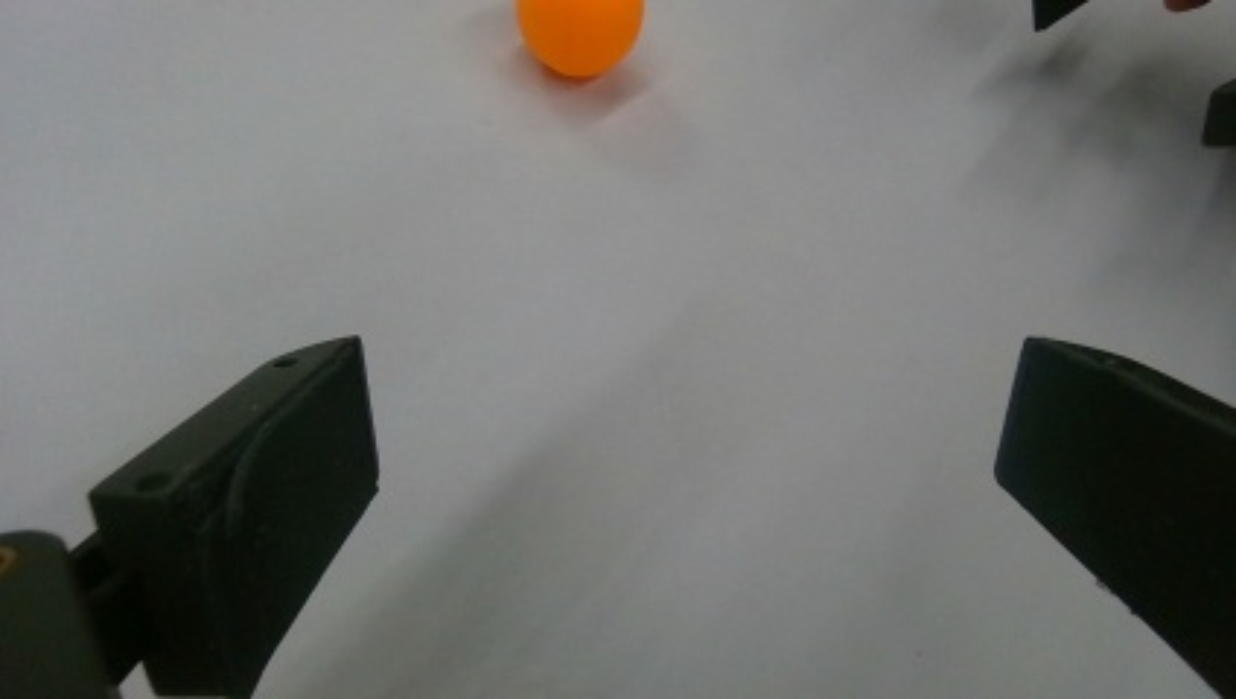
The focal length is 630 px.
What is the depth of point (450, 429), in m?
0.15
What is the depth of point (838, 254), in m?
0.20
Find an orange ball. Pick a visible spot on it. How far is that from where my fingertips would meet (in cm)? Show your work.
Where the fingertips would meet: pixel (675, 385), depth ≈ 11.2 cm
Orange ball: pixel (581, 33), depth ≈ 18.7 cm
Ahead = object depth - fingertip depth = 18.7 - 11.2 = 7.5 cm
Right of the fingertips ≈ -2.1 cm
Down from the fingertips ≈ -10.0 cm
Distance = √(ahead² + right² + down²) = √(7.5² + (-2.1)² + (-10.0)²) = 12.7 cm
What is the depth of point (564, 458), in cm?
15.0
